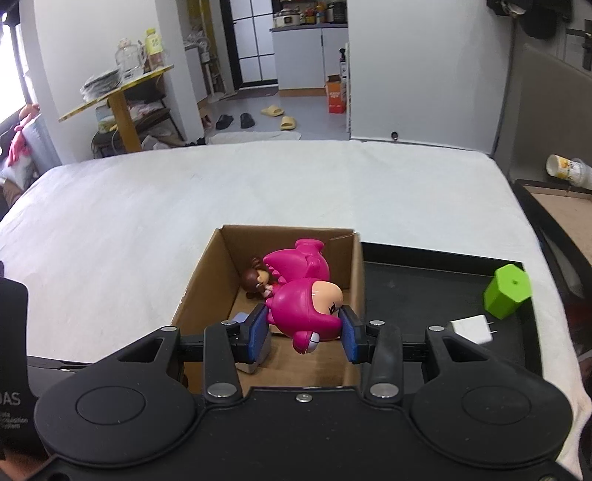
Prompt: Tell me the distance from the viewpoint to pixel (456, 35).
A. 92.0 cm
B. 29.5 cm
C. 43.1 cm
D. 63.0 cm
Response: A.

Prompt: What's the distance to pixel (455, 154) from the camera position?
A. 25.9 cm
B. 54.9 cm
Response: B.

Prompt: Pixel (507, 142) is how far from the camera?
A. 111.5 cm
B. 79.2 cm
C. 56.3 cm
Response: A.

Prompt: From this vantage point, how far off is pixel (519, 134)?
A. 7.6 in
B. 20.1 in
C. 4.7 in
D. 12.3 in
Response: B.

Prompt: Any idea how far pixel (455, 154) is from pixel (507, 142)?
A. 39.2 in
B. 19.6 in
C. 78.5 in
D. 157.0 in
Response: A.

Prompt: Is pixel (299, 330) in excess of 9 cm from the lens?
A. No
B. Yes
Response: B.

